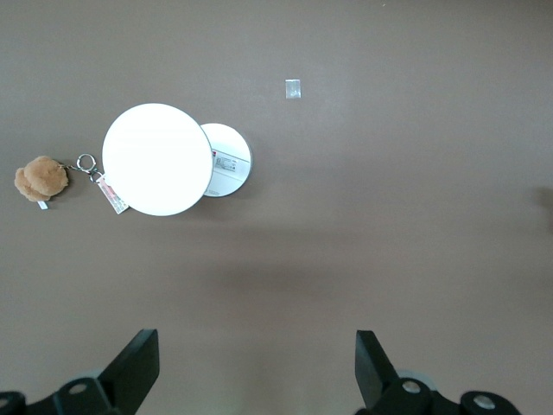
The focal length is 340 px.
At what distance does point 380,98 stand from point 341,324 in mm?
408

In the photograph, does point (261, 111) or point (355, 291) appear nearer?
point (261, 111)

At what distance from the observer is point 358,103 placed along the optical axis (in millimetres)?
554

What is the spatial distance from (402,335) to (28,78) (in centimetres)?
78.7

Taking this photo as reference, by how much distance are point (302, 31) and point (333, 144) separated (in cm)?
18.6

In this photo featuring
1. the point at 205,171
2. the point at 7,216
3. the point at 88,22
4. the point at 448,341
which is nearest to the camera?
the point at 205,171

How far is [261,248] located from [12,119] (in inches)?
18.40

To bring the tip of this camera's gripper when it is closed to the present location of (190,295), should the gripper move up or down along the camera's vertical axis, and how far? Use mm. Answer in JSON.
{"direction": "down", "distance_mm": 91}

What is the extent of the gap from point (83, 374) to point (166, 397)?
16.4 centimetres

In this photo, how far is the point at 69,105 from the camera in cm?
54.8

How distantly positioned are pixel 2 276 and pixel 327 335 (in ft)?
1.98

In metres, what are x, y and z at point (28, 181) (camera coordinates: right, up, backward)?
(-0.404, 0.047, -0.534)

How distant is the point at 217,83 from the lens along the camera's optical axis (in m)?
0.55

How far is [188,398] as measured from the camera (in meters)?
0.65

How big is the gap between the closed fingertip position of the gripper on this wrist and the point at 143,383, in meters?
0.05

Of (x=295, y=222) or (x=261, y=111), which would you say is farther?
(x=295, y=222)

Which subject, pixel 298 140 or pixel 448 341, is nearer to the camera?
pixel 298 140

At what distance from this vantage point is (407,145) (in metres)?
0.57

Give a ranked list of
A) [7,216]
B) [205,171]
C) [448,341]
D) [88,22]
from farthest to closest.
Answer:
[448,341] → [7,216] → [88,22] → [205,171]

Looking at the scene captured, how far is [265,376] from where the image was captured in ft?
2.11

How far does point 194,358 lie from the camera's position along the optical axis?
635mm

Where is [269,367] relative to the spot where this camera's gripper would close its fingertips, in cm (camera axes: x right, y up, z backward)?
(-0.9, -23.6, -47.6)

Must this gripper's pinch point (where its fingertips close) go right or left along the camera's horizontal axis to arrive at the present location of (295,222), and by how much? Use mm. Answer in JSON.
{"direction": "right", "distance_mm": 38}

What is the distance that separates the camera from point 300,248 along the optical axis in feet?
1.96

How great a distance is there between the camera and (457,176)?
1.898 feet

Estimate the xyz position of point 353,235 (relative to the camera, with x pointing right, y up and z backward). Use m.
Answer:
(0.133, -0.043, -0.595)

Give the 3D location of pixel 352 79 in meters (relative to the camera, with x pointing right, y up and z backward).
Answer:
(0.121, 0.216, -0.546)
